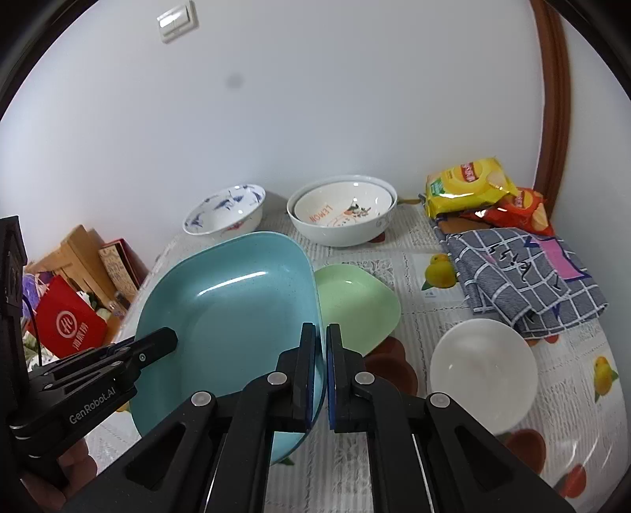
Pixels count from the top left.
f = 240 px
(1) What's the depth to the spot at 490,333?
1: 21 centimetres
2: 36 centimetres
Solution: 1
(2) Quick check: how far is the spot at 341,329 from the spot at 399,194?
1: 19 centimetres
2: 36 centimetres
3: 10 centimetres
4: 6 centimetres
Solution: 2
(3) In this picture, how far from the camera is the spot at 446,440?
1: 2 centimetres
2: 4 centimetres
3: 10 centimetres
Solution: 2
(4) How far do you reckon the spot at 446,440 is from the spot at 445,124?
1: 54 centimetres
2: 26 centimetres
Solution: 1
(5) If I'm looking through this camera, how far away is the spot at 445,124?
1: 14 centimetres
2: 39 centimetres
3: 9 centimetres
4: 24 centimetres
Solution: 2
(6) Guess how far the spot at 399,194 is from the lens.
1: 51 centimetres
2: 110 centimetres
Solution: 1
(7) Please give distance of the spot at 234,186 from the spot at 382,351.
1: 46 centimetres
2: 23 centimetres
3: 94 centimetres
Solution: 1
